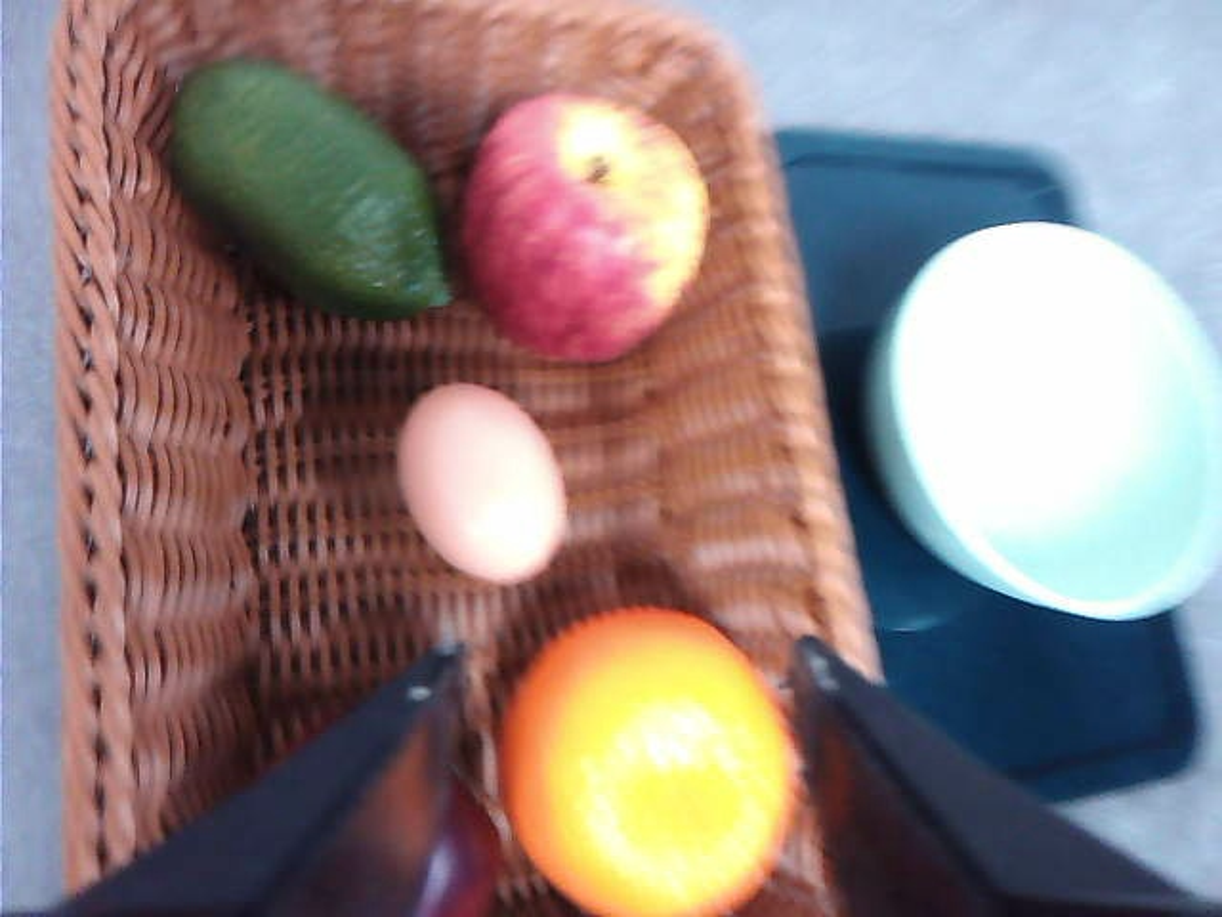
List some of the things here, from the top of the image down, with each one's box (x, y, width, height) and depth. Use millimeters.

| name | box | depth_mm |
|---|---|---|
| brown wicker basket | [52, 0, 824, 886] | 245 |
| green avocado | [170, 59, 281, 260] | 227 |
| red yellow apple | [462, 94, 246, 267] | 230 |
| dark teal tray | [779, 132, 418, 667] | 339 |
| white bowl | [865, 224, 357, 395] | 354 |
| pink egg | [397, 384, 168, 201] | 236 |
| orange fruit | [500, 608, 296, 309] | 214 |
| dark red fruit | [414, 781, 86, 136] | 202 |

